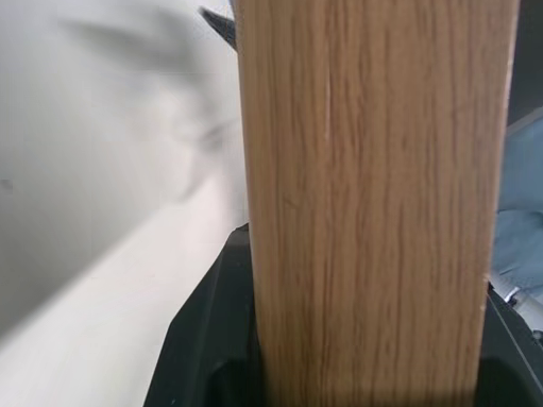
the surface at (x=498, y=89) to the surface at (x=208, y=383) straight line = 51 mm.
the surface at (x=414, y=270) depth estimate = 51 mm.
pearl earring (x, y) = Not in the image.
